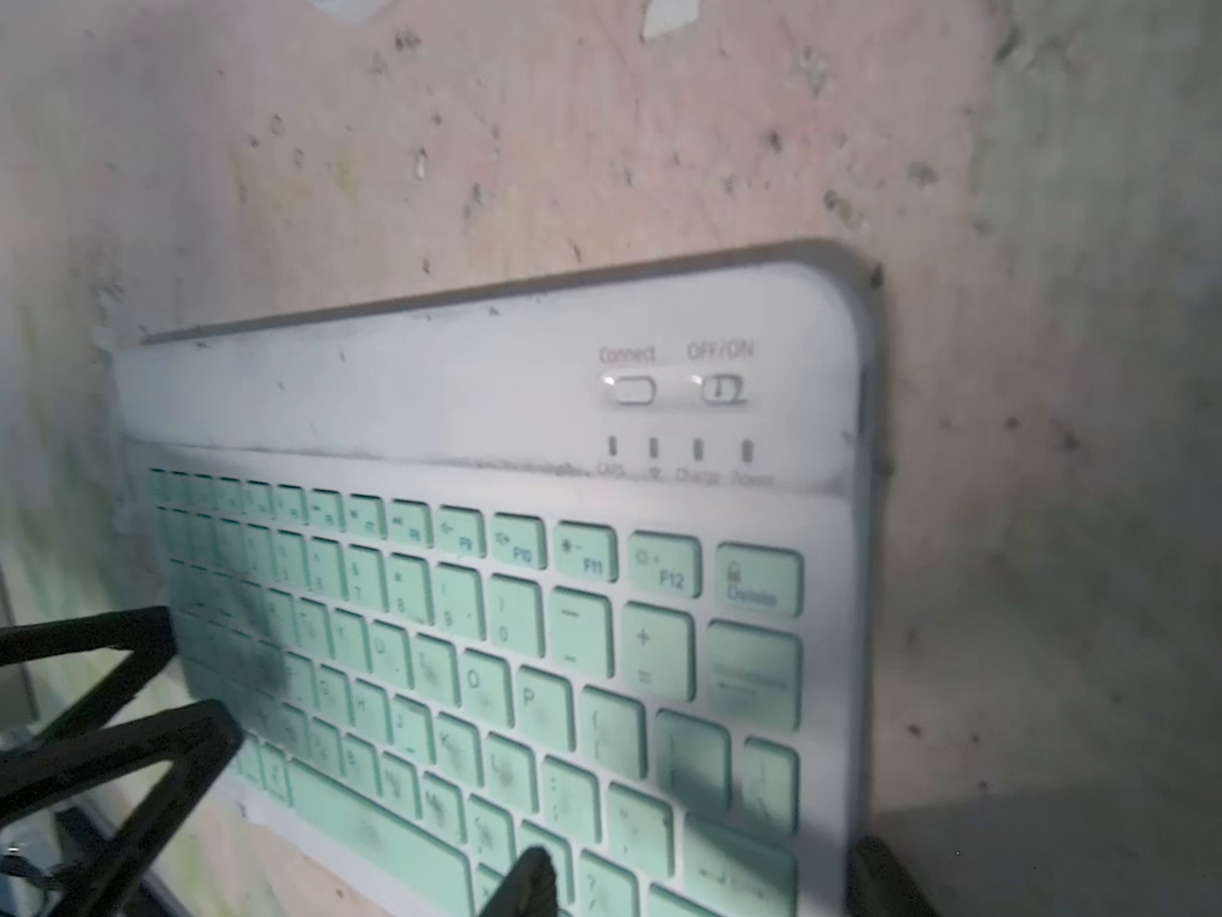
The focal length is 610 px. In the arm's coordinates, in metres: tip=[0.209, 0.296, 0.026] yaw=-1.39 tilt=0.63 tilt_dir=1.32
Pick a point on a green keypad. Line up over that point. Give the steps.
Green keypad: pixel (655, 628)
Where the gripper would land: (712, 842)
Error right in the picture ≈ -0.011 m
Error up in the picture ≈ 0.033 m
Picture right, in the arm's axes = (cos(yaw), sin(yaw)) = (cos(-1.39), sin(-1.39)) = (0.180, -0.984)
Picture up, in the arm's axes = (-sin(yaw), cos(yaw)) = (0.984, 0.180)
Move = error right × picture right + error up × picture up = -0.011 × (0.180, -0.984) + 0.033 × (0.984, 0.180) = (0.030, 0.017) m
Target = tip + move = (0.209, 0.296) + (0.030, 0.017) = (0.239, 0.313) m
Distance to move = √(0.030² + 0.017²) = 0.034 m
Lined up already (within 0.02 m)? 0.034 ≥ 0.02, so no
